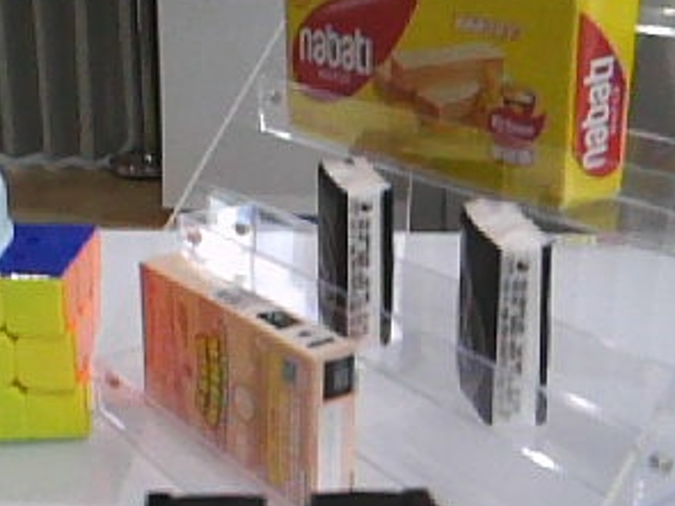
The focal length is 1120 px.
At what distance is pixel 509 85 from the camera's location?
0.48 meters

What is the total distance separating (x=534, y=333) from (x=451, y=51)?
142mm

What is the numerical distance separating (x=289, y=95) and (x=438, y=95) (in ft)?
0.39

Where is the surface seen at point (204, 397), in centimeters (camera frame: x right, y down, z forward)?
(-6.5, 7.1, 55.0)

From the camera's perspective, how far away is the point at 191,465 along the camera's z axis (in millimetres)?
557

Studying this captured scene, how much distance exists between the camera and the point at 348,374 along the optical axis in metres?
0.48

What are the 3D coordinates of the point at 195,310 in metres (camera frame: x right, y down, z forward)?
(-0.069, 0.028, 0.543)

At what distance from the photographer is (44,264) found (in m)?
0.56

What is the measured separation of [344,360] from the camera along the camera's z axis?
48.1 cm

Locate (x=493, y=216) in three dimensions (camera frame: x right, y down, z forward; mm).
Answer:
(60, -14, 444)

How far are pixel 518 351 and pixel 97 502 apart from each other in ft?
0.71

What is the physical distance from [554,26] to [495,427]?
0.16 metres

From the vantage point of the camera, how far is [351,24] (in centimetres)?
55.8

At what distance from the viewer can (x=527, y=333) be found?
0.43 metres

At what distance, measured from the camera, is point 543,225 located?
0.49 meters

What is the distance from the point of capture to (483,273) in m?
0.43

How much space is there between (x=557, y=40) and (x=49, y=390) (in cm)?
29.9

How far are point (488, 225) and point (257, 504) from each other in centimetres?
33.6
